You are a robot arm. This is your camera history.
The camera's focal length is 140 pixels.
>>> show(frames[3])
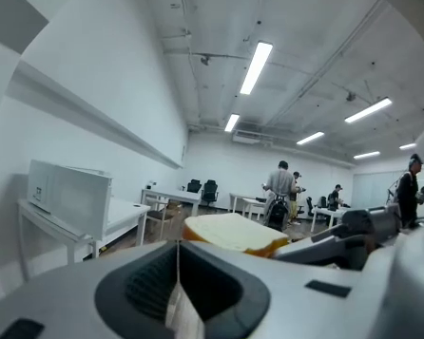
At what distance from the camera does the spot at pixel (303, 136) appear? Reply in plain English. About 530 cm.
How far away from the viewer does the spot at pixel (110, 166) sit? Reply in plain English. The depth is 130 cm.
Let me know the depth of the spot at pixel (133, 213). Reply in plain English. Approximately 85 cm.
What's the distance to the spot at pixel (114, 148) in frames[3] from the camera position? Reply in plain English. Around 134 cm.
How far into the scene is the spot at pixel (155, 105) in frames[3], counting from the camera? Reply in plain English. That's 193 cm.
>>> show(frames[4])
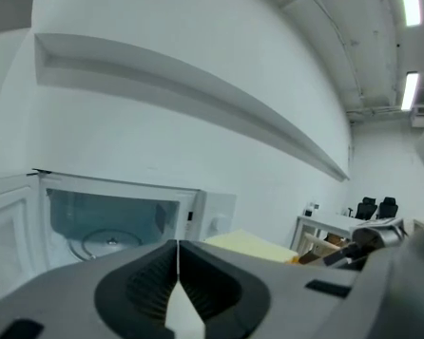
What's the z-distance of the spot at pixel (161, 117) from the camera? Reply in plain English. About 60 cm from the camera.
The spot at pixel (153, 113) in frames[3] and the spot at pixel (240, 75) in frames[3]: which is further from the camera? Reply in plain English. My answer is the spot at pixel (240, 75) in frames[3].
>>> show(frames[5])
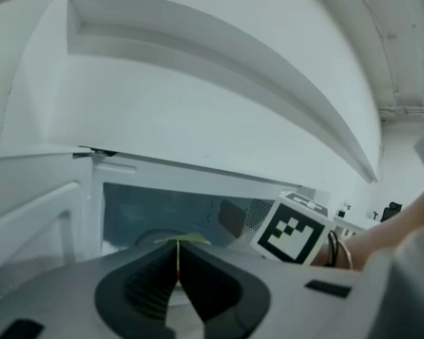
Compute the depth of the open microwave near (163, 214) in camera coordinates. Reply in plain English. Roughly 41 cm.
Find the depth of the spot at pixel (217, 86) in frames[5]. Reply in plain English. The camera is 53 cm from the spot at pixel (217, 86) in frames[5].
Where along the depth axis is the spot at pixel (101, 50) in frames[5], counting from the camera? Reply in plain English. 32 cm.
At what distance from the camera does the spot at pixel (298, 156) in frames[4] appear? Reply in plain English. Depth: 136 cm.
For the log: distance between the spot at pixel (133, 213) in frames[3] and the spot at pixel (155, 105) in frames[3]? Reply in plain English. Somewhere around 171 cm.
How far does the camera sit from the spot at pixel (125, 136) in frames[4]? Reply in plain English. The camera is 51 cm from the spot at pixel (125, 136) in frames[4].
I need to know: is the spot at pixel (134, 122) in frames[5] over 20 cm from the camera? Yes.
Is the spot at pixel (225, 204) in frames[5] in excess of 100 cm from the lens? No.
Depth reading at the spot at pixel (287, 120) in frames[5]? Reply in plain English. 74 cm.
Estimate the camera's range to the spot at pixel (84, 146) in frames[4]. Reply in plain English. The camera is 42 cm from the spot at pixel (84, 146) in frames[4].
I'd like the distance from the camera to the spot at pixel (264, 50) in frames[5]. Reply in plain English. Estimated at 45 cm.
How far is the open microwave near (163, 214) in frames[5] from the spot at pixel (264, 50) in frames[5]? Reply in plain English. About 69 cm apart.
